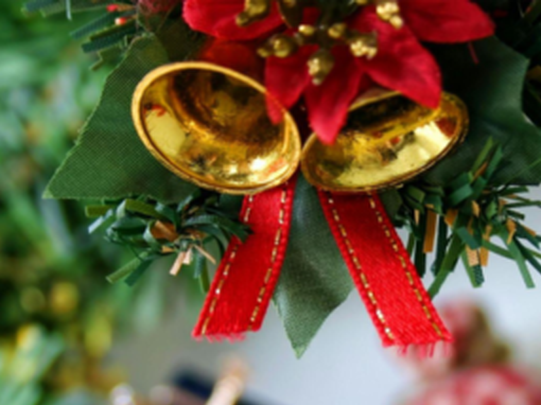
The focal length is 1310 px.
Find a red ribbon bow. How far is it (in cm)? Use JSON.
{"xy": [356, 248], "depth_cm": 20.2}
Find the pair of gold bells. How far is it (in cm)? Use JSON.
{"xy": [271, 154], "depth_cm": 19.8}
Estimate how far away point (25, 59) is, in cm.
29.9
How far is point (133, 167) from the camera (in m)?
0.199
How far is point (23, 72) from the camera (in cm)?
29.9
